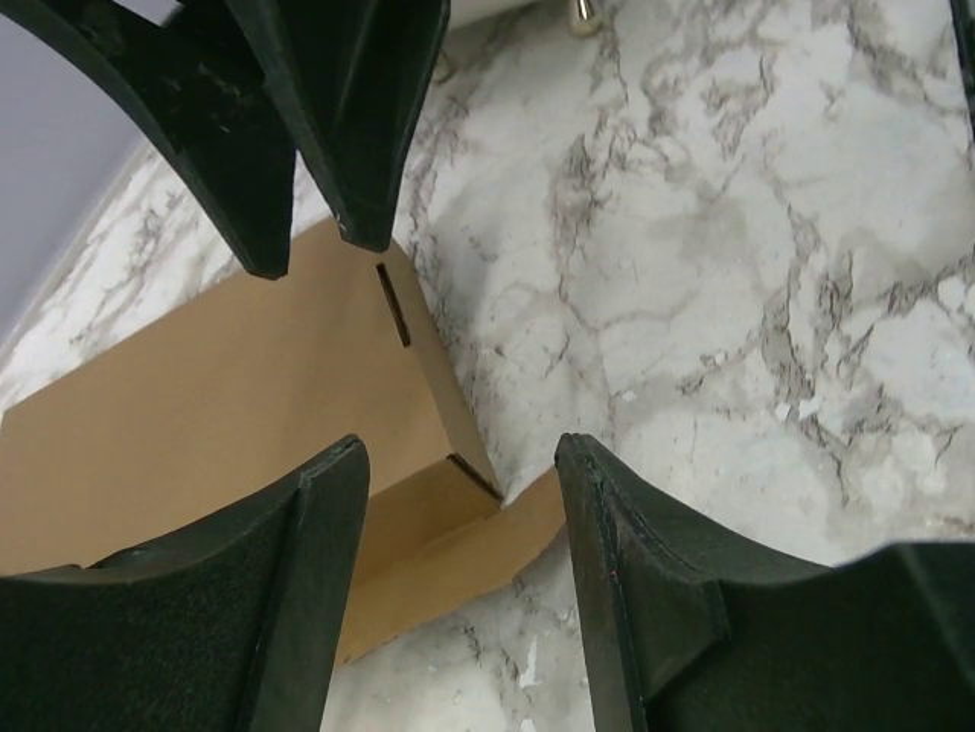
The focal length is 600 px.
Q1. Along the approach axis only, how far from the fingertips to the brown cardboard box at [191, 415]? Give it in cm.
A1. 9.5

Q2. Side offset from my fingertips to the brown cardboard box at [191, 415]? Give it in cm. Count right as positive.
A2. -14.4

